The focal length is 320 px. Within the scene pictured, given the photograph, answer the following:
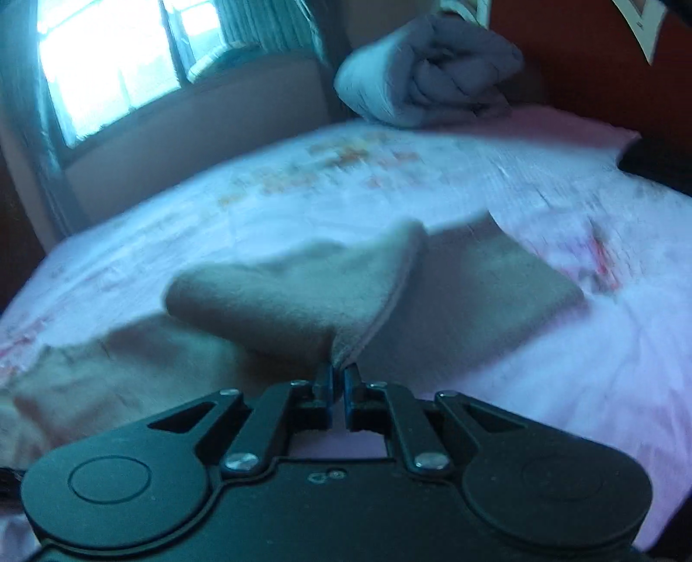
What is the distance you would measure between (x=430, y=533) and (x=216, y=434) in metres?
0.054

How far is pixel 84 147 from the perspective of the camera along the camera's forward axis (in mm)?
1207

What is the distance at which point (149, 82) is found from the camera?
130.0cm

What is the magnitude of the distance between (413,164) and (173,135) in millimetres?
1433

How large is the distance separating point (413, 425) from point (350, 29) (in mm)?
1882

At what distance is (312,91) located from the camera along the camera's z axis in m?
1.480

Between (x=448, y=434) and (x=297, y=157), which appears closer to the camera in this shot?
(x=448, y=434)

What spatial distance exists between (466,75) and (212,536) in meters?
0.962

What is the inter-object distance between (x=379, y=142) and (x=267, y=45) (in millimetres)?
1469

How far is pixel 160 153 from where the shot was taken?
1.379m

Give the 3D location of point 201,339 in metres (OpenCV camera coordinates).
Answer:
(-0.094, 0.032, 0.206)

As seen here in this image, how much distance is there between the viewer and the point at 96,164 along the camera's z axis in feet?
4.166

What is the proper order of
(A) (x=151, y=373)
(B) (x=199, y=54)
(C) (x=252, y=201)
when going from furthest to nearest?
(B) (x=199, y=54)
(C) (x=252, y=201)
(A) (x=151, y=373)

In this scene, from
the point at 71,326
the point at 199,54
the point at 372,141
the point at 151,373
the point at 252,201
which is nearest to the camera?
the point at 151,373

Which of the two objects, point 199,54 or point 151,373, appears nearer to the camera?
point 151,373

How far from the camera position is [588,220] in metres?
0.276

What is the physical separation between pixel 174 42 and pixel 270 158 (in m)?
1.212

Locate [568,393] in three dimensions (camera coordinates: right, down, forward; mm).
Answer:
(133, 58, 143)

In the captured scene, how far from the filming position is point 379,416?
0.088 meters

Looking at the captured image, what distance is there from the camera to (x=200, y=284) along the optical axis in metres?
0.171

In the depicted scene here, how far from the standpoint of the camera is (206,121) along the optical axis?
1.386 metres

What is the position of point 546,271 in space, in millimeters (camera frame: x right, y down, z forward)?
(170, -17, 221)
